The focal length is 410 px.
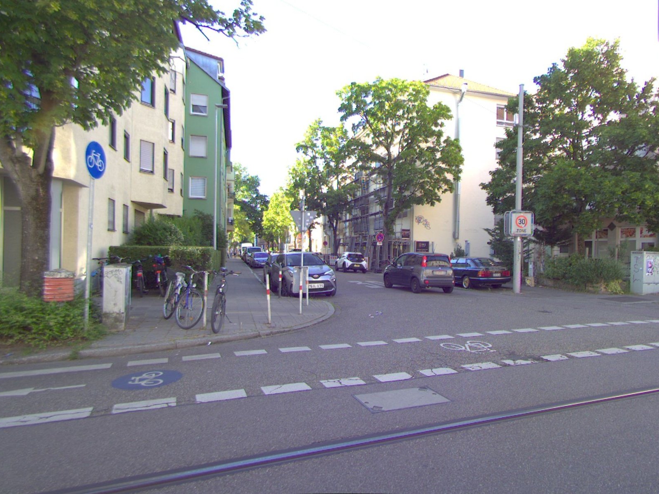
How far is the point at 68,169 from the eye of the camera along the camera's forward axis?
33.3ft

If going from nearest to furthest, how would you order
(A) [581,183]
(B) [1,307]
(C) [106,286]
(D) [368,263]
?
(B) [1,307] → (C) [106,286] → (A) [581,183] → (D) [368,263]

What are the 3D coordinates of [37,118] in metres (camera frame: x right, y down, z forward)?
(-4.18, -1.77, 6.05)

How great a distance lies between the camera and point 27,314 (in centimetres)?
623

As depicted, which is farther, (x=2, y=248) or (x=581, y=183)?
(x=581, y=183)

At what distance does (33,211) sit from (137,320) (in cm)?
247

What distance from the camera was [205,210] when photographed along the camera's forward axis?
3060cm

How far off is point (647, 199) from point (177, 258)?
16821 mm

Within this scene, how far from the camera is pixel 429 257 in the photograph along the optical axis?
14677mm

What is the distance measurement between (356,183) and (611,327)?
112ft

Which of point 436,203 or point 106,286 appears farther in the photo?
point 436,203

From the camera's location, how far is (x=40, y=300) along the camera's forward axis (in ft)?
20.8

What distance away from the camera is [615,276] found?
15.7m

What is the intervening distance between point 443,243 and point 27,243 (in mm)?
30037

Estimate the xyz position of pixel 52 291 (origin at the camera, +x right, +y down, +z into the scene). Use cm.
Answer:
(-416, 65, 631)

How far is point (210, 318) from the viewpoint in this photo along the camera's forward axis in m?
7.97

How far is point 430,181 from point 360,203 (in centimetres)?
1579

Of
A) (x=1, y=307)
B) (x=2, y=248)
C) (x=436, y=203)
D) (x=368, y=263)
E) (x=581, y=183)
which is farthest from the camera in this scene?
(x=368, y=263)

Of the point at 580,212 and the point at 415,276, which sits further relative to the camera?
the point at 580,212

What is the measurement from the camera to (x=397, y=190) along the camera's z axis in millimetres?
28519

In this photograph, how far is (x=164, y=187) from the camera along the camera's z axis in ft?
63.1

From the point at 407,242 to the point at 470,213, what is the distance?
20.6ft

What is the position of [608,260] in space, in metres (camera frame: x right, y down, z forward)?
(10.94, 0.51, 15.32)
